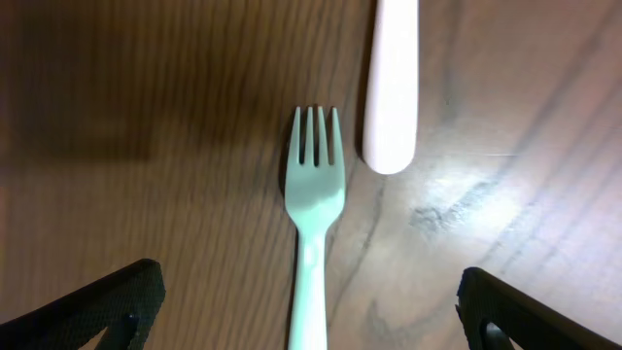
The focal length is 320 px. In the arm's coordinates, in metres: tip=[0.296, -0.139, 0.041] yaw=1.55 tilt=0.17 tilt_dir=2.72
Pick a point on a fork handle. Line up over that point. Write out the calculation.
Fork handle: pixel (307, 331)
Where the gripper would land: (301, 225)
Error right in the picture ≈ 0.003 m
Error up in the picture ≈ -0.065 m
Picture right, in the arm's axes = (cos(yaw), sin(yaw)) = (cos(1.55), sin(1.55)) = (0.021, 1.000)
Picture up, in the arm's axes = (-sin(yaw), cos(yaw)) = (-1.000, 0.021)
Move = error right × picture right + error up × picture up = 0.003 × (0.021, 1.000) + (-0.065) × (-1.000, 0.021) = (0.065, 0.002) m
New position = tip + move = (0.296, -0.139) + (0.065, 0.002) = (0.361, -0.137) m
Length of the move = √(0.065² + 0.002²) = 0.065 m
Lined up before the move (within 0.02 m)? 0.065 ≥ 0.02, so no
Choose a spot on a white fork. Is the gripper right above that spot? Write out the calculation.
White fork: pixel (314, 183)
Where the gripper would land: (301, 225)
Error right in the picture ≈ 0.006 m
Error up in the picture ≈ 0.019 m
Picture right, in the arm's axes = (cos(yaw), sin(yaw)) = (cos(1.55), sin(1.55)) = (0.021, 1.000)
Picture up, in the arm's axes = (-sin(yaw), cos(yaw)) = (-1.000, 0.021)
Move = error right × picture right + error up × picture up = 0.006 × (0.021, 1.000) + 0.019 × (-1.000, 0.021) = (-0.019, 0.006) m
New position = tip + move = (0.296, -0.139) + (-0.019, 0.006) = (0.277, -0.133) m
Length of the move = √((-0.019)² + 0.006²) = 0.01992 m
Lined up (within 0.02 m)? 0.01992 < 0.02, so yes
